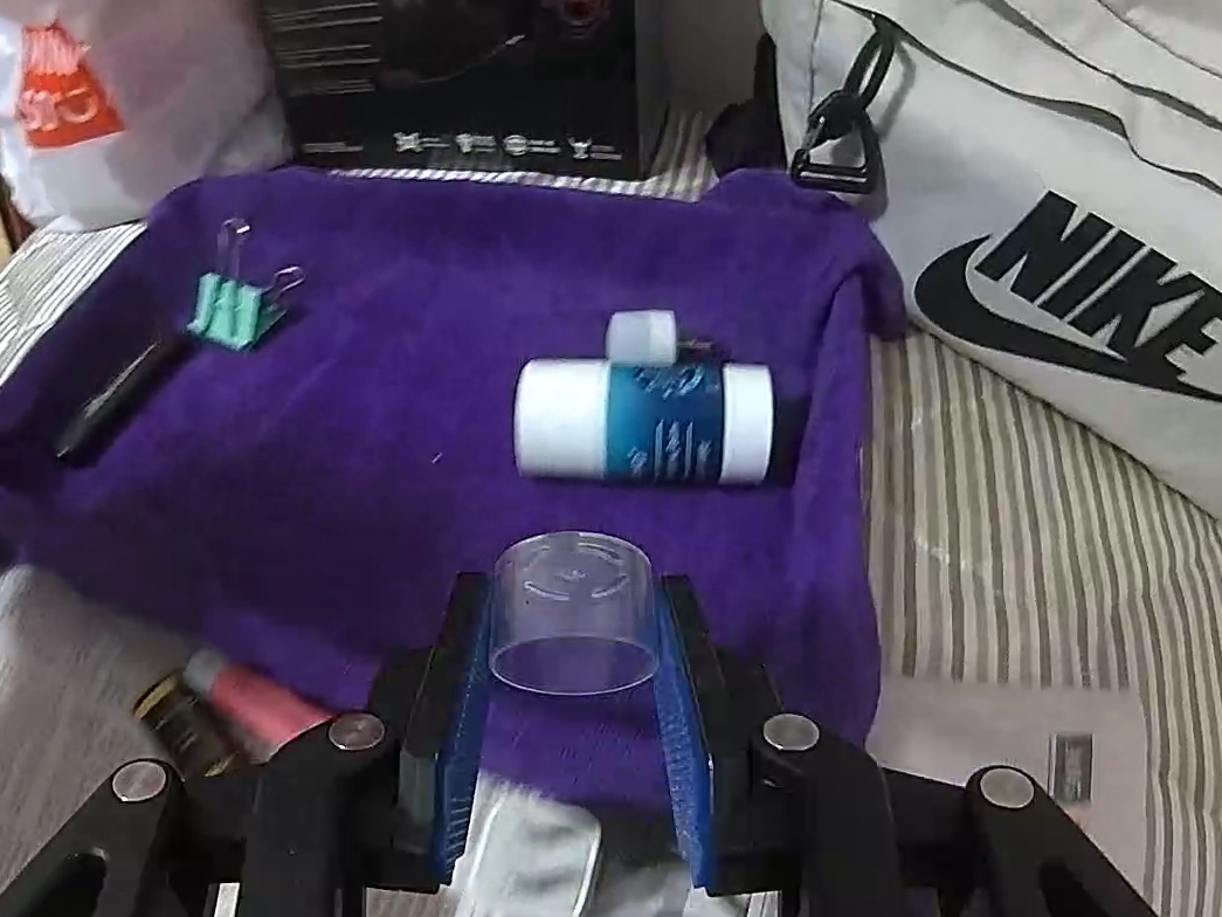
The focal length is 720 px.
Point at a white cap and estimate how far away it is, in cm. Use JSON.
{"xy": [561, 394], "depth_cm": 21.1}
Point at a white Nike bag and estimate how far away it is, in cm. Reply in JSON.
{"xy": [1173, 188], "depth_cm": 15.8}
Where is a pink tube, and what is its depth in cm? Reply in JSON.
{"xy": [250, 701], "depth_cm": 17.9}
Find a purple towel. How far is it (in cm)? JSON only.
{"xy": [296, 501], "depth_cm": 23.4}
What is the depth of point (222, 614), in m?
0.170
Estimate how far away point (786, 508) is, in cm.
21.6
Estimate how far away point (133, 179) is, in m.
0.351
